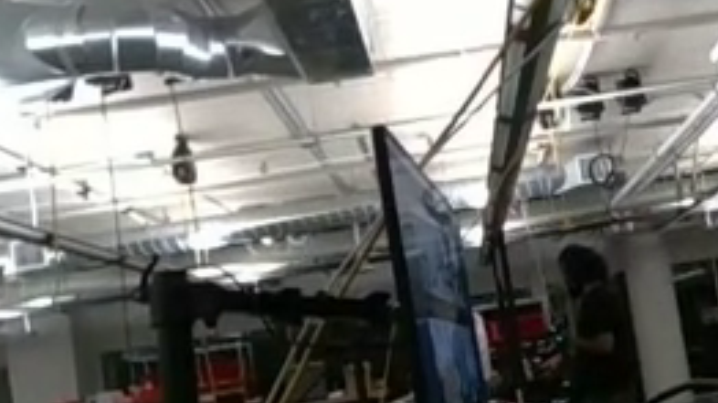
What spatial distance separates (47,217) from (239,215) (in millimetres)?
1167

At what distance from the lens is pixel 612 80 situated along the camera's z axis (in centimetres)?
547.7

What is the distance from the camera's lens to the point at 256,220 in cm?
599.2

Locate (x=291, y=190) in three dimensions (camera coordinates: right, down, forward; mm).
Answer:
(-411, -58, 5906)

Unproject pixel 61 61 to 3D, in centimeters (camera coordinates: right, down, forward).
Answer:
(-117.3, -54.8, 385.4)

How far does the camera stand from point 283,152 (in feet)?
19.299

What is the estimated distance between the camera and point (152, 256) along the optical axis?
19.995 feet

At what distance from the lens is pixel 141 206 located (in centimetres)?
594.1

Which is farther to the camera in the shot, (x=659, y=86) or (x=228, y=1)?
(x=659, y=86)

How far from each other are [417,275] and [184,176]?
15.379ft

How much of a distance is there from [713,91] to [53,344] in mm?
4400

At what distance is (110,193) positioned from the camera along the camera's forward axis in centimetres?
586.7

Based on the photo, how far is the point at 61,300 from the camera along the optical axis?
598.4 centimetres

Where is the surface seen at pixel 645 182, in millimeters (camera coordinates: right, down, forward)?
(1857, -129, 5607)

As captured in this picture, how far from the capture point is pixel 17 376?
580.4 centimetres

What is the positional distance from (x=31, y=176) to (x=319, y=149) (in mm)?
1742

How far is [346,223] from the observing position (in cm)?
602.8

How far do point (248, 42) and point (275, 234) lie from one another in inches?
88.80

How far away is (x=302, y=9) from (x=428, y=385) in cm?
266.5
